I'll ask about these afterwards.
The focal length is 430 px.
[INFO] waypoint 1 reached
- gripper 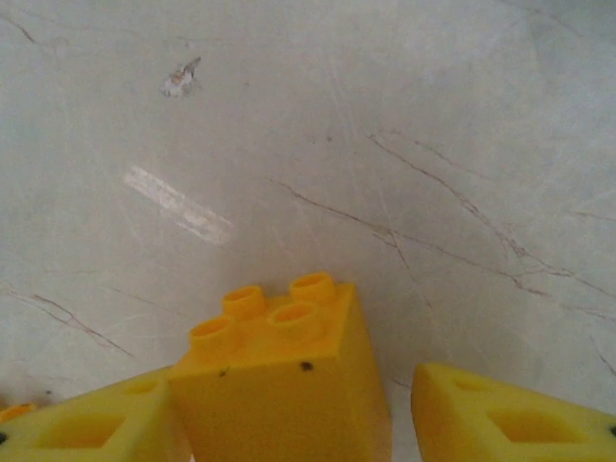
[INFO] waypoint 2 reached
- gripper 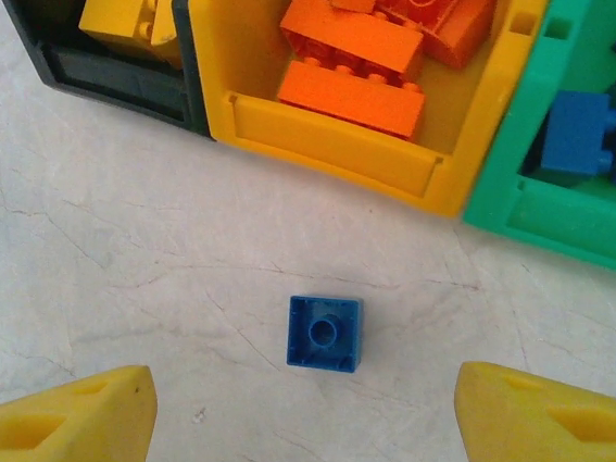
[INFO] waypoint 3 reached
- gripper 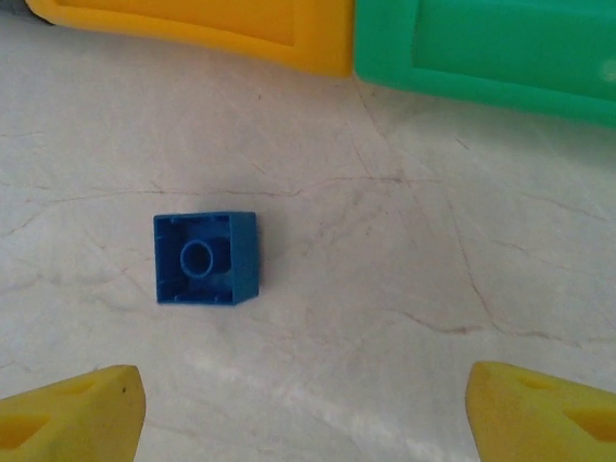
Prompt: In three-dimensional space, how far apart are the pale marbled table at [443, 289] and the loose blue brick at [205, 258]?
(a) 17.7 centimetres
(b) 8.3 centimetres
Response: b

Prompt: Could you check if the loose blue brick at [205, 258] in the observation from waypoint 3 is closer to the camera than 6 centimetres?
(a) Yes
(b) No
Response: b

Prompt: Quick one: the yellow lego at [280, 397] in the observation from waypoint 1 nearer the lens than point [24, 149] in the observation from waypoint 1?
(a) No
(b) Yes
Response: b

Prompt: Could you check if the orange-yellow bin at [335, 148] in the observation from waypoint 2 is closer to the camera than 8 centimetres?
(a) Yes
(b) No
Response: b

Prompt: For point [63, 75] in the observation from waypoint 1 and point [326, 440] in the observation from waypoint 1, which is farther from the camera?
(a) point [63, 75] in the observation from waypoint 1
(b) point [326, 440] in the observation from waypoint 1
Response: a

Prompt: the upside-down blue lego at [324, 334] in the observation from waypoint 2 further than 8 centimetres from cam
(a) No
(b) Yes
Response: b

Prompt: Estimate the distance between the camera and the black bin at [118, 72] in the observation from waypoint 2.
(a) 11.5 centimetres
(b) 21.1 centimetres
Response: b

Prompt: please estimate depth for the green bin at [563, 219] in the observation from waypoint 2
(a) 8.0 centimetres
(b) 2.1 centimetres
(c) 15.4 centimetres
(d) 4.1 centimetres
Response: c

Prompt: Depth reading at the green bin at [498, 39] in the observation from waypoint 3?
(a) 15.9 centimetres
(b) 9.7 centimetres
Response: b

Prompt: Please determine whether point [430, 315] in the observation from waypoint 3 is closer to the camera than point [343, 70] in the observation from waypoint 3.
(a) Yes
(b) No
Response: b

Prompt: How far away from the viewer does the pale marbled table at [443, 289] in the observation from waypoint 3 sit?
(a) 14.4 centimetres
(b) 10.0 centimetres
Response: a

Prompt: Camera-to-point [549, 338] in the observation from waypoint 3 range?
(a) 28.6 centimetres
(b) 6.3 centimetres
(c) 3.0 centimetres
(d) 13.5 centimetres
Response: d

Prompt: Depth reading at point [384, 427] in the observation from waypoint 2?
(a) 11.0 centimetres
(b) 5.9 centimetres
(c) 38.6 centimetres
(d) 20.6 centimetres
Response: d

